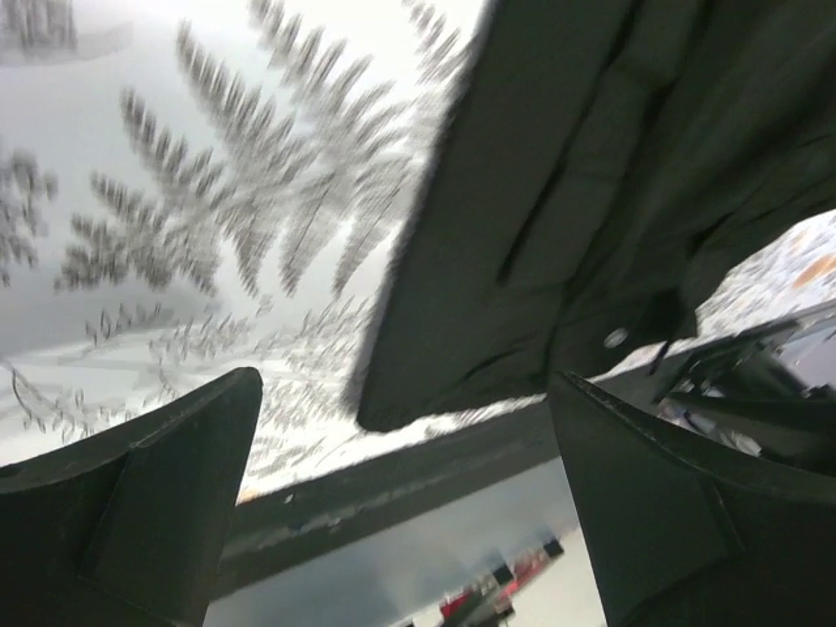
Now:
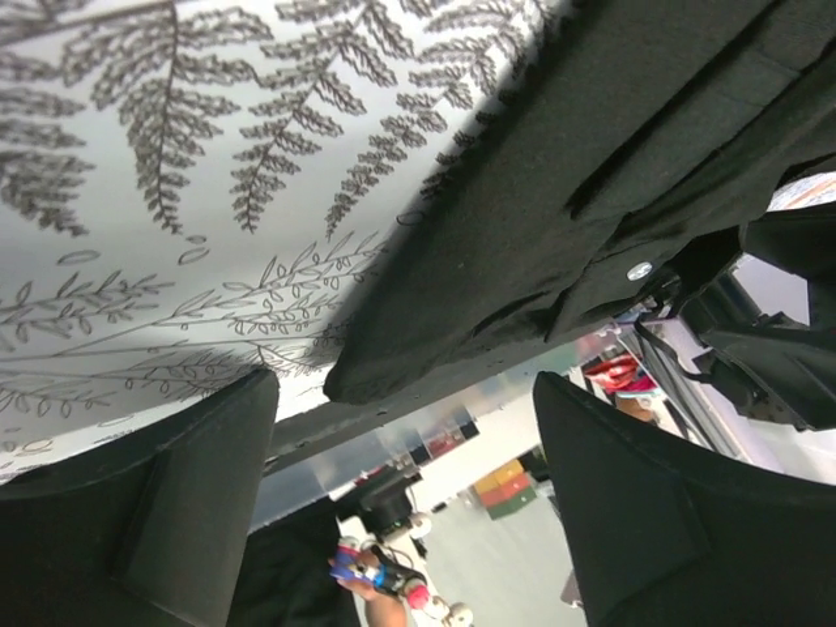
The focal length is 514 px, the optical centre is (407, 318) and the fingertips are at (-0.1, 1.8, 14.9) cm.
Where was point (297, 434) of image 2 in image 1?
[355, 495]
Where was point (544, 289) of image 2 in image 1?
[518, 346]
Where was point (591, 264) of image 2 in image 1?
[558, 328]
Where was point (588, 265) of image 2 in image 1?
[555, 329]
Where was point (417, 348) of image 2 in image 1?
[416, 386]
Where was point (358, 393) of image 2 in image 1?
[378, 419]
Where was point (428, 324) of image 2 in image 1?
[417, 365]
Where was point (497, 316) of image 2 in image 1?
[478, 364]
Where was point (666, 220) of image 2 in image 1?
[592, 284]
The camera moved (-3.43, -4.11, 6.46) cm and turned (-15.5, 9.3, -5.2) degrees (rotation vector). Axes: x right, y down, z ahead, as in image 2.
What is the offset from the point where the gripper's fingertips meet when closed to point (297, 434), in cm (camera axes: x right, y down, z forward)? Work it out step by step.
Match in image 1: (355, 495)
Lens distortion: small
Without the rotation = (355, 495) rotated by (15.5, -9.3, 5.2) degrees = (264, 343)
Disparity in y = 343 - 434 = -91 px
Pixels from centre = 343 - 318 = 25 px
Depth = (focal length × move down - pixels from centre × move ahead) / disparity = (514 × (-4.11) - 25 × 6.46) / (-91) = (-2112.54 - 161.5) / (-91) = -2274.04 / (-91) = 25.0 cm
Right of the camera = (x - centre x) × depth / focal length = (297 - 407) × 25.0 / 514 = -5.4 cm
Down from the camera = (y - centre y) × depth / focal length = (434 - 318) × 25.0 / 514 = 5.6 cm
From the fingertips = (right, down, depth) - fingertips = (-5.4, 5.6, 25.0) - (-0.1, 1.8, 14.9) = (-5.3, 3.8, 10.1) cm
Between the fingers? no
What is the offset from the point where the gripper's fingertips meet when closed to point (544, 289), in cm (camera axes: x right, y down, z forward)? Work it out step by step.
Match in image 1: (518, 346)
Lens distortion: small
Without the rotation = (518, 346) rotated by (15.5, -9.3, 5.2) degrees = (437, 212)
Disparity in x = 437 - 544 = -107 px
Pixels from centre = 437 - 407 = 30 px
Depth = (focal length × move right - pixels from centre × move ahead) / disparity = (514 × (-3.43) - 30 × 6.46) / (-107) = (-1763.02 - 193.8) / (-107) = -1956.82 / (-107) = 18.3 cm
Right of the camera = (x - centre x) × depth / focal length = (544 - 407) × 18.3 / 514 = 4.9 cm
Down from the camera = (y - centre y) × depth / focal length = (289 - 318) × 18.3 / 514 = -1.0 cm
From the fingertips = (right, down, depth) - fingertips = (4.9, -1.0, 18.3) - (-0.1, 1.8, 14.9) = (5.0, -2.8, 3.4) cm
Between the fingers? no
